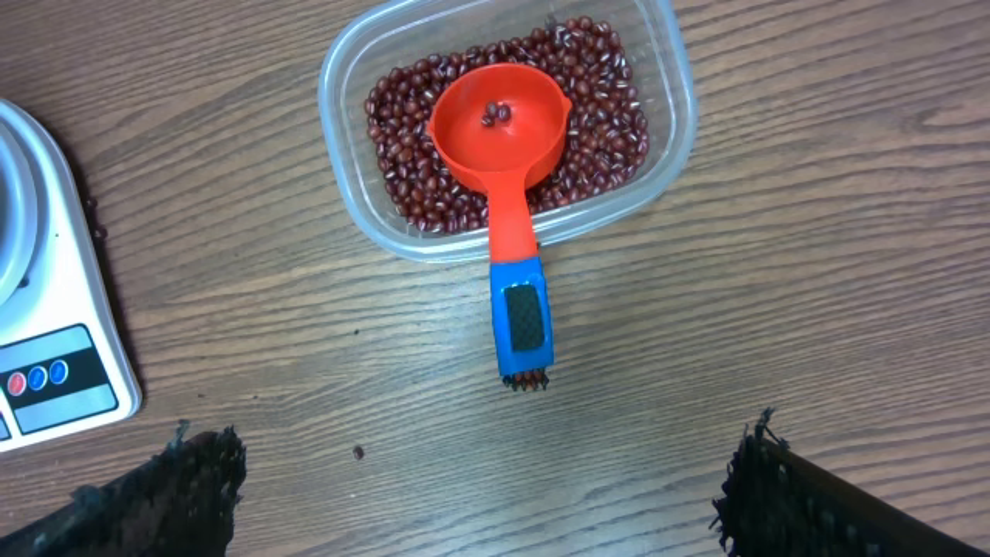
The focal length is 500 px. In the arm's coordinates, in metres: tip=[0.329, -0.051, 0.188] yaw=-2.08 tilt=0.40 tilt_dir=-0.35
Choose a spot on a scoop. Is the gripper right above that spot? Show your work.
Scoop: at (500, 157)
Going straight down, the gripper lands at: (509, 357)
Gap right in the image ≈ -0.007 m
Gap up in the image ≈ 0.091 m
Image right, in the arm's axes = (cos(yaw), sin(yaw)) = (cos(-2.08), sin(-2.08)) = (-0.487, -0.873)
Image up, in the arm's axes = (-sin(yaw), cos(yaw)) = (0.873, -0.487)
Move = gap right · image right + gap up · image up = -0.007 · (-0.487, -0.873) + 0.091 · (0.873, -0.487) = (0.083, -0.038) m
Goal = tip + move = (0.329, -0.051) + (0.083, -0.038) = (0.412, -0.089) m
Distance to move = √(0.083² + (-0.038)²) = 0.091 m
Lined up (within 0.02 m)? 0.091 ≥ 0.02, so no
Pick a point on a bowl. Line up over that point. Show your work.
Bowl: at (407, 30)
Going straight down, the gripper lands at: (509, 357)
Gap right in the image ≈ -0.049 m
Gap up in the image ≈ 0.142 m
Image right, in the arm's axes = (cos(yaw), sin(yaw)) = (cos(-2.08), sin(-2.08)) = (-0.487, -0.873)
Image up, in the arm's axes = (-sin(yaw), cos(yaw)) = (0.873, -0.487)
Move = gap right · image right + gap up · image up = -0.049 · (-0.487, -0.873) + 0.142 · (0.873, -0.487) = (0.148, -0.026) m
Goal = tip + move = (0.329, -0.051) + (0.148, -0.026) = (0.477, -0.077) m
Distance to move = √(0.148² + (-0.026)²) = 0.150 m
Lined up before the move (within 0.02 m)? 0.150 ≥ 0.02, so no
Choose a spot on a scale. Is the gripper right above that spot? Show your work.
Scale: at (70, 392)
Going straight down, the gripper lands at: (509, 357)
Gap right in the image ≈ -0.266 m
Gap up in the image ≈ -0.042 m
Image right, in the arm's axes = (cos(yaw), sin(yaw)) = (cos(-2.08), sin(-2.08)) = (-0.487, -0.873)
Image up, in the arm's axes = (-sin(yaw), cos(yaw)) = (0.873, -0.487)
Move = gap right · image right + gap up · image up = -0.266 · (-0.487, -0.873) + (-0.042) · (0.873, -0.487) = (0.093, 0.253) m
Goal = tip + move = (0.329, -0.051) + (0.093, 0.253) = (0.422, 0.202) m
Distance to move = √(0.093² + 0.253²) = 0.270 m
Lined up (within 0.02 m)? 0.270 ≥ 0.02, so no
